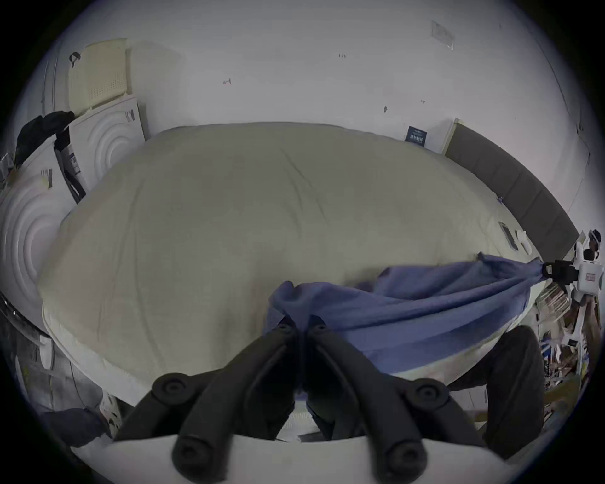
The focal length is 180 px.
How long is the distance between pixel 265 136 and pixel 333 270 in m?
0.612

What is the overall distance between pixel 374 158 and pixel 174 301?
0.677 meters

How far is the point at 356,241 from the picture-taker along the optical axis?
276 mm

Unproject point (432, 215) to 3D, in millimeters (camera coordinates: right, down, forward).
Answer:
(321, -68, 366)

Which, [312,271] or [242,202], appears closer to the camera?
[312,271]

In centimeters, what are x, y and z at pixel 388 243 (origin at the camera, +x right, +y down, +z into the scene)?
(14.3, 0.1, 28.1)

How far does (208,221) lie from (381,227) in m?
0.304

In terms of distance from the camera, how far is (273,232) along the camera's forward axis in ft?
0.893

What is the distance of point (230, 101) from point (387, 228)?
109.7cm

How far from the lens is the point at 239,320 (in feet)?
0.597

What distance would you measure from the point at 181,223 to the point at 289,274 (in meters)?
0.213

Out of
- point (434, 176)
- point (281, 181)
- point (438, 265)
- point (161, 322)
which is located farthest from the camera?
point (434, 176)

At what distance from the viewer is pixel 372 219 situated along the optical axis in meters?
0.318

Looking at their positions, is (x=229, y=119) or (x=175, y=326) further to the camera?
(x=229, y=119)

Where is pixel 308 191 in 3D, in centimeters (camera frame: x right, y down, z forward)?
(1.2, -10.3, 35.2)

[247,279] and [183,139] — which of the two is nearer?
[247,279]

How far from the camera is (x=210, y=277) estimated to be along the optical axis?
21.2 cm

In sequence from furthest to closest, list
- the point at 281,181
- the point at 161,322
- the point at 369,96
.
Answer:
the point at 369,96 → the point at 281,181 → the point at 161,322

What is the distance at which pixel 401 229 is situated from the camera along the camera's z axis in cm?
31.1

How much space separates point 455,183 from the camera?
0.574 m

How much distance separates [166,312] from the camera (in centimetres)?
17.3

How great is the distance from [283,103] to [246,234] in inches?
38.32

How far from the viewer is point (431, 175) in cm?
56.8
